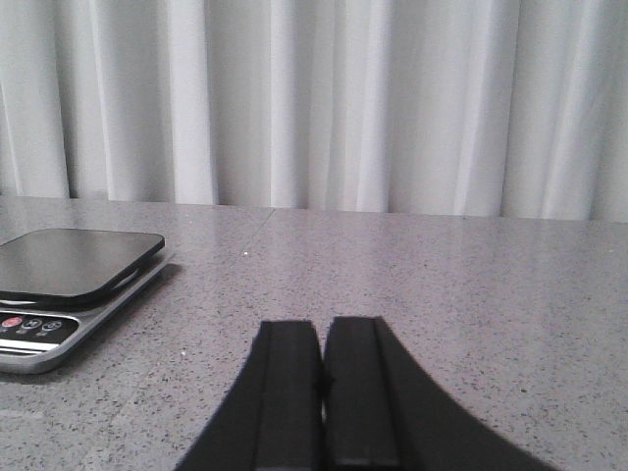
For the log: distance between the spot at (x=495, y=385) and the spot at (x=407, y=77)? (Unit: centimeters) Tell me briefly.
They're about 47.7 centimetres apart.
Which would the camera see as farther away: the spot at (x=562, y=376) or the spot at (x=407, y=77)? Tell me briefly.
The spot at (x=407, y=77), it's more distant.
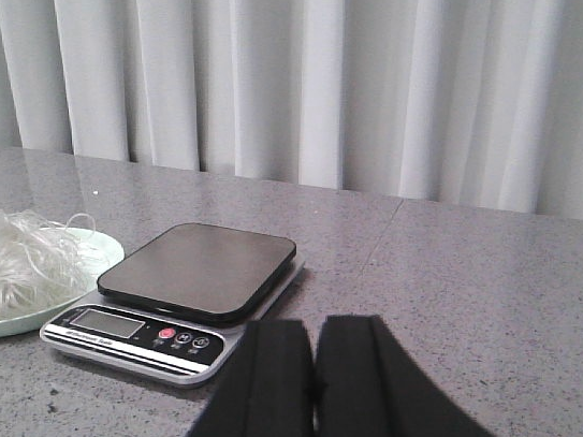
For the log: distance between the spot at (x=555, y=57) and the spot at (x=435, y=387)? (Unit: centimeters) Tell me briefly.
They're about 63.8 centimetres apart.
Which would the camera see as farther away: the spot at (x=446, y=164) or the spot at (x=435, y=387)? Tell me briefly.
The spot at (x=446, y=164), it's more distant.
